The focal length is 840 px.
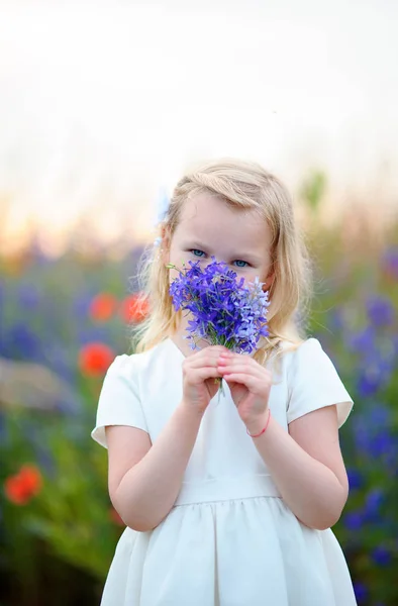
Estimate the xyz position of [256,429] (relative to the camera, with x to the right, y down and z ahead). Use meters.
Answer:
(0.13, 0.28, 1.88)

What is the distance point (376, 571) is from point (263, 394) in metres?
1.99

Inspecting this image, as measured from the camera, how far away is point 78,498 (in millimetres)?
3803

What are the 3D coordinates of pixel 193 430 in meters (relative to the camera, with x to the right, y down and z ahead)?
(-0.01, 0.29, 1.91)

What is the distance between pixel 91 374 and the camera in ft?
12.4

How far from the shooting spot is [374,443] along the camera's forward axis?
346 centimetres

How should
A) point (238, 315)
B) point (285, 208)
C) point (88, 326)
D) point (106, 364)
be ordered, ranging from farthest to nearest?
point (88, 326)
point (106, 364)
point (285, 208)
point (238, 315)

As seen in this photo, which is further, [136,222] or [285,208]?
[136,222]

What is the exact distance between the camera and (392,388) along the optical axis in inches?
142

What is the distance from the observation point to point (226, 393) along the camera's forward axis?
2.14m

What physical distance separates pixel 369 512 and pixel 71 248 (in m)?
2.47

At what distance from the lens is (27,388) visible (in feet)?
14.7

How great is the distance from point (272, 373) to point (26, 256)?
336 centimetres

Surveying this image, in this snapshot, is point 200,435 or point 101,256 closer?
point 200,435

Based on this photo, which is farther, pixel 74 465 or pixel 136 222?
pixel 136 222

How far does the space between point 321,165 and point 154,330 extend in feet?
6.95

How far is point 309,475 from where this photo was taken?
1.93 metres

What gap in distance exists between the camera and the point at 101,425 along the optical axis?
2113mm

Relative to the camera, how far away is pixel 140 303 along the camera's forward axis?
2.47 m

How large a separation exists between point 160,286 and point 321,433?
24.4 inches

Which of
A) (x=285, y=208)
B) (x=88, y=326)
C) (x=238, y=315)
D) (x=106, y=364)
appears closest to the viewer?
(x=238, y=315)

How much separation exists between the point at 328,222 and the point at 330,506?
7.84ft

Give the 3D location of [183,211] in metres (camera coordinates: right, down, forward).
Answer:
(-0.04, -0.23, 2.13)
